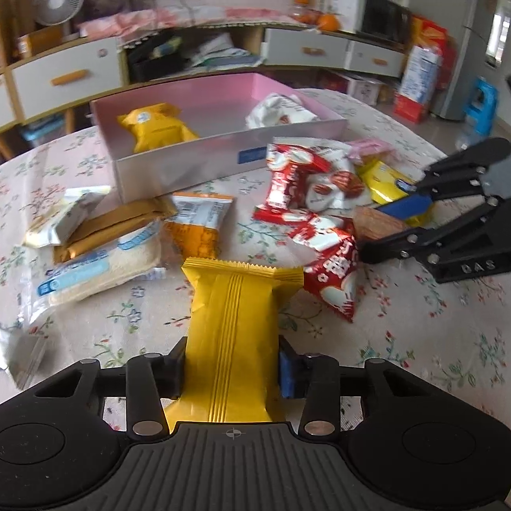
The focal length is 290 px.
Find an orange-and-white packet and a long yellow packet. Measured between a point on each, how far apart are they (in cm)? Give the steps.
Orange-and-white packet: at (195, 226), depth ~ 21.3 cm
Long yellow packet: at (97, 231), depth ~ 20.5 cm
Difference across the image ~ 7.6 cm
Depth difference = 21.3 - 20.5 = 0.8 cm
Straight-line distance = sqrt(difference across the image**2 + depth difference**2) = sqrt(7.6**2 + 0.8**2) = 7.6 cm
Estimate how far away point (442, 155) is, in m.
0.36
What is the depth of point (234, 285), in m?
0.14
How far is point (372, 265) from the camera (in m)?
0.21
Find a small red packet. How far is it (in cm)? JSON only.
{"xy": [329, 277], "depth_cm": 17.0}
